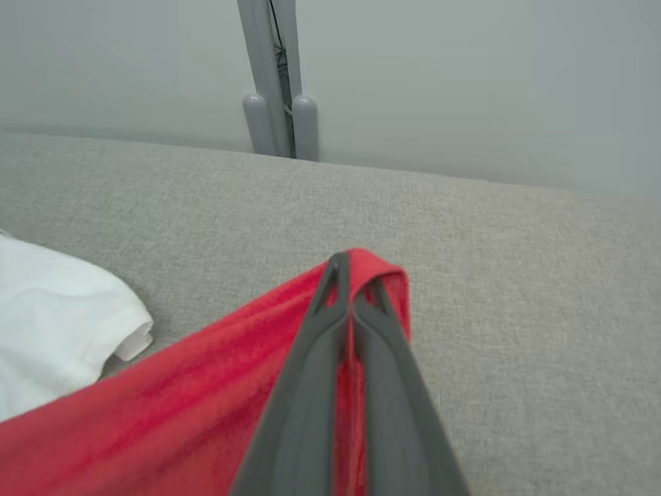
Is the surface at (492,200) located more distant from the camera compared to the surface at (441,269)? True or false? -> true
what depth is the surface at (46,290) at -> 18.2 cm
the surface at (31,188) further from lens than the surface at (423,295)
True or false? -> true
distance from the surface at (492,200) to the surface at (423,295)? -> 11.4 cm
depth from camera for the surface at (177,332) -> 19.1 cm
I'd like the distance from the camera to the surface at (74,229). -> 23.6 cm
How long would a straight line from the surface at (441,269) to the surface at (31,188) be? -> 31.1 cm
